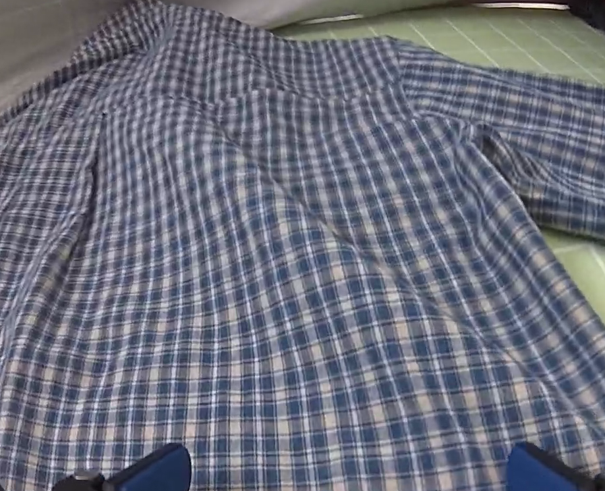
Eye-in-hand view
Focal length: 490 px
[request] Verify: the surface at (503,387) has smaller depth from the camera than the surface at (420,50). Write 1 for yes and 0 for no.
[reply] 1
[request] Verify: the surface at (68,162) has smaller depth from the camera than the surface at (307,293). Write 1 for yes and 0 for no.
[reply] 0
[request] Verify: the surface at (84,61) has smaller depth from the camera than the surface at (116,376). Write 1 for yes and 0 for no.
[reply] 0
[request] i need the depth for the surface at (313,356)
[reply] Approx. 17.2cm
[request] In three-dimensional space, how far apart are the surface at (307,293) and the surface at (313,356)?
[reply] Approx. 2.4cm
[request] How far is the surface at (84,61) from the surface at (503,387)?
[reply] Approx. 40.0cm
